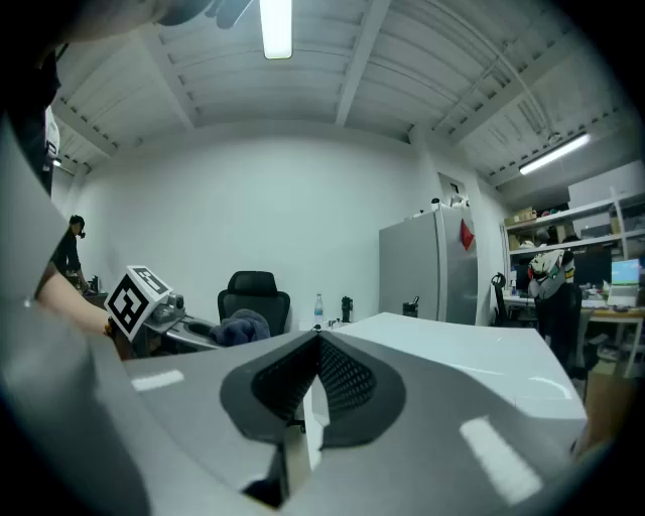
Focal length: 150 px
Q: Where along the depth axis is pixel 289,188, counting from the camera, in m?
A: 1.214 metres, roughly.
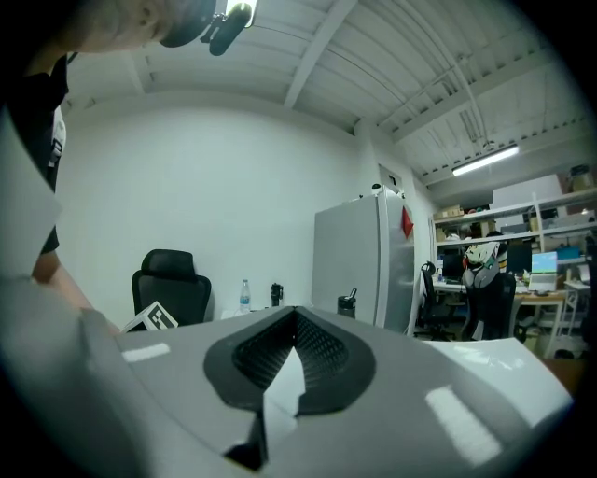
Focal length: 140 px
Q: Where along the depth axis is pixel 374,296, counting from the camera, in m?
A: 0.589 metres, roughly.
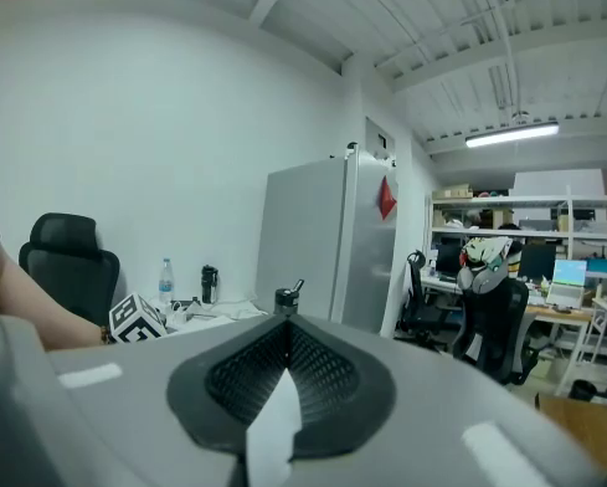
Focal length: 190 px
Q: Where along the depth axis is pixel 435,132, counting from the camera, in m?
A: 2.277 metres, roughly.
